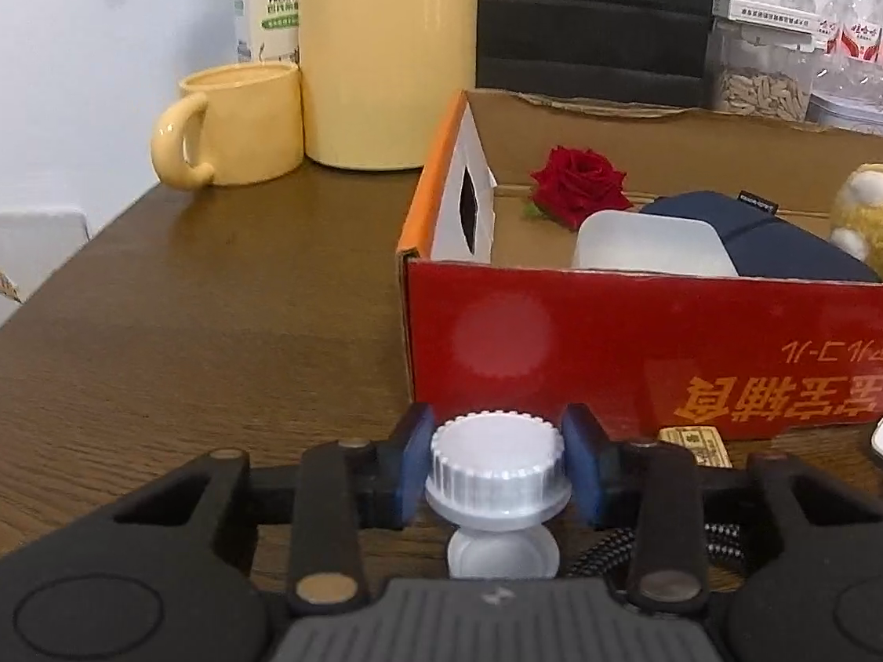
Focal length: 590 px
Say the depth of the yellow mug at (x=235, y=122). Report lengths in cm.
About 37.7 cm.
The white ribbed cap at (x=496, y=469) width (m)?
About 0.029 m.
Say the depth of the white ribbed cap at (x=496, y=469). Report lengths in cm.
About 11.9 cm.
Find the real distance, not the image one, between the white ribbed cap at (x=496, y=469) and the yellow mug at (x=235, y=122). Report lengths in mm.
About 352 mm.
